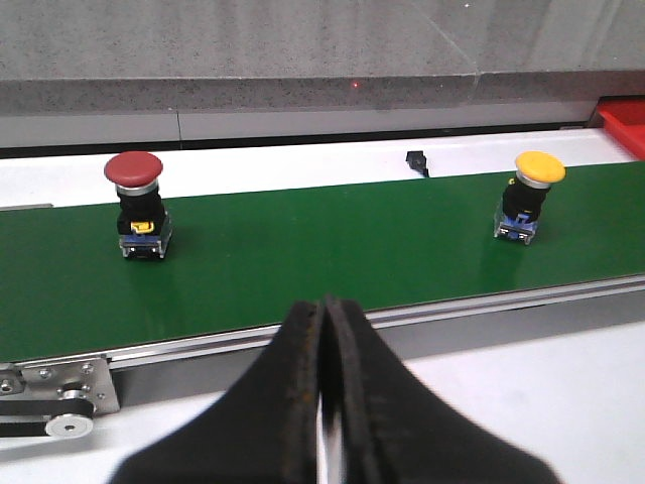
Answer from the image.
Query: Give me the range from the camera to the surface at [115, 405].
[a] 20.0in
[b] 13.8in
Result: b
Query: What is the depth separation between the surface at [261, 420] and the surface at [597, 93], the farther of the two?
[a] 51.1in
[b] 223.5in
[c] 106.9in
[d] 24.4in
Result: d
Query: how far is it the surface at [115, 405] to the surface at [597, 93]
[a] 27.3in
[b] 13.3in
Result: a
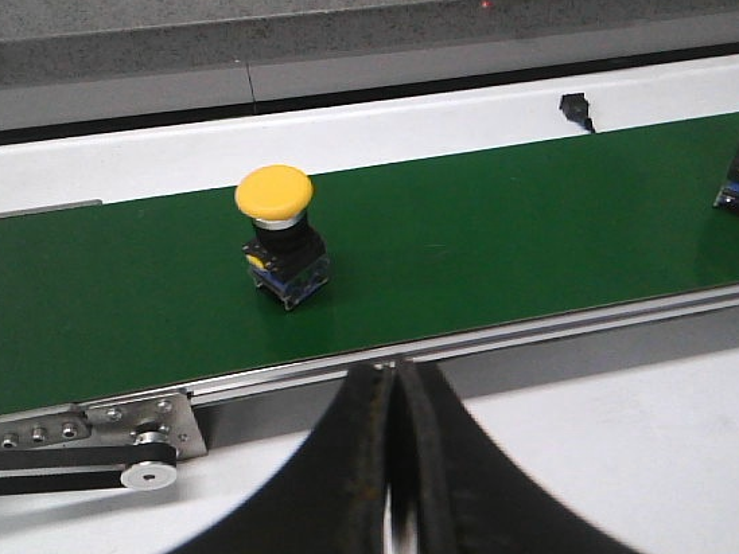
Query: Give me the range from the camera to the surface at [129, 343].
[a] 57.0in
[b] 28.5in
[c] 14.2in
[d] 7.1in
Result: c
Query: What is the depth separation between the surface at [487, 241] and the surface at [317, 6], the farther of the two?
[a] 12.4in
[b] 5.7in
[c] 26.9in
Result: b
Query: how far is it the surface at [386, 65] to the surface at [669, 287]
[a] 13.5in
[b] 6.2in
[c] 64.8in
[d] 29.6in
Result: a
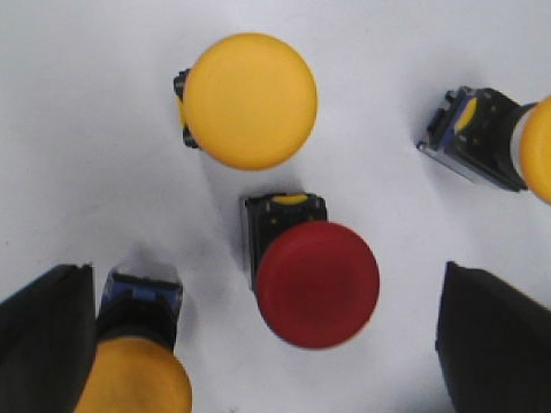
Query: Give me the range from the camera to the surface at [142, 15].
[a] 8.6in
[b] 4.0in
Result: a
Query: What is the depth separation between the surface at [280, 251] and the surface at [328, 157], the farther of the two?
[a] 5.2in
[b] 1.6in
[c] 2.9in
Result: c
Query: how far is it the surface at [280, 251] to the surface at [530, 23]
[a] 14.4in
[b] 6.6in
Result: b
